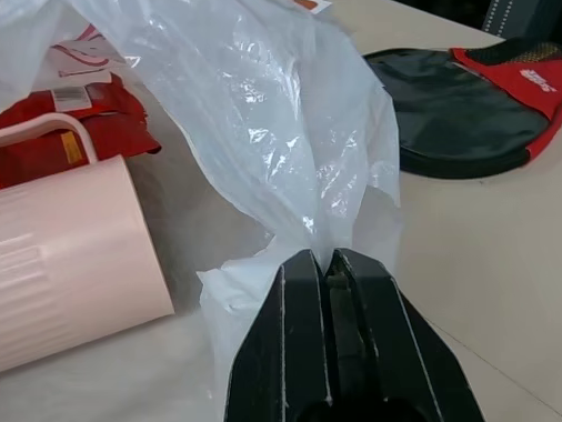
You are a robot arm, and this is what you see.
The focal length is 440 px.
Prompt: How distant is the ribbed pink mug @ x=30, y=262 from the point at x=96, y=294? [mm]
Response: 27 mm

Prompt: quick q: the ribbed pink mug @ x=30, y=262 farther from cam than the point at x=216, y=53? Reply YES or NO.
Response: YES

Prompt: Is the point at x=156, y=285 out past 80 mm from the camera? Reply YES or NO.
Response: YES

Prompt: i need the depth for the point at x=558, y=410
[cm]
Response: 18.6 cm

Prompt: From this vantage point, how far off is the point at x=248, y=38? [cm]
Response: 12.3 cm

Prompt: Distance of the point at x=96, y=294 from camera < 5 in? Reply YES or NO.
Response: NO

